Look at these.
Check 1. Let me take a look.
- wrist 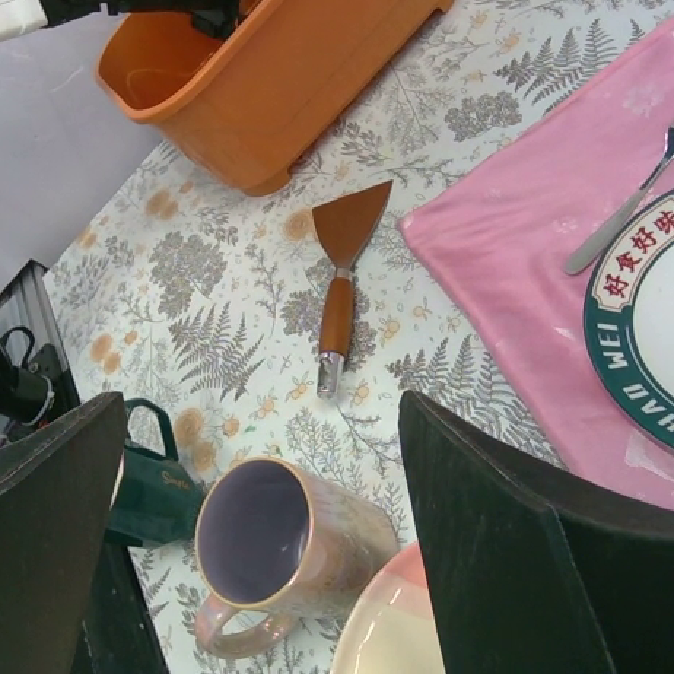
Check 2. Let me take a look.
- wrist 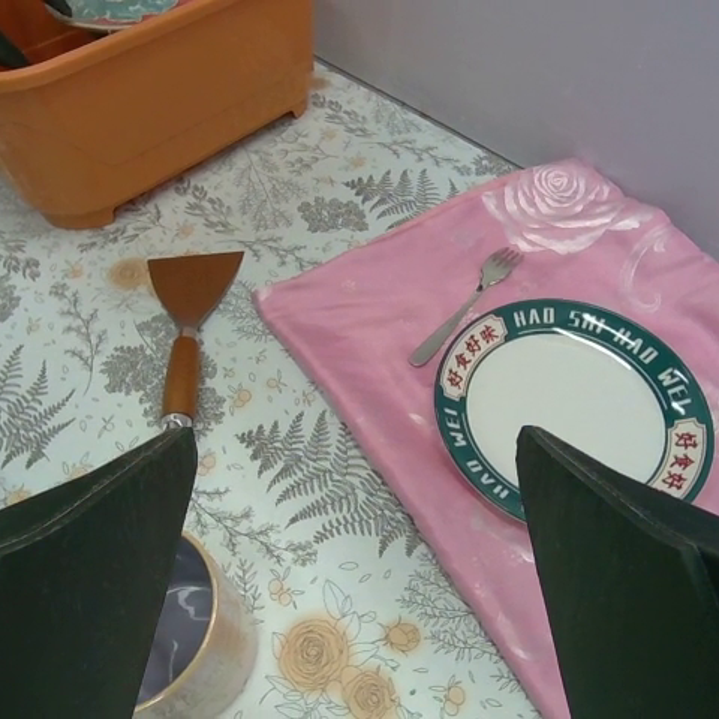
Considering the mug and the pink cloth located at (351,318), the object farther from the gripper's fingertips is the pink cloth.
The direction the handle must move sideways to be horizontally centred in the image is right.
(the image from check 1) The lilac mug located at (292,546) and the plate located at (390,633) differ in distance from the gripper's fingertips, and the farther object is the lilac mug.
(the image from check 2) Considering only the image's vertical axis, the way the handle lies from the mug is up.
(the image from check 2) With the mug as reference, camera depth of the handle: farther.
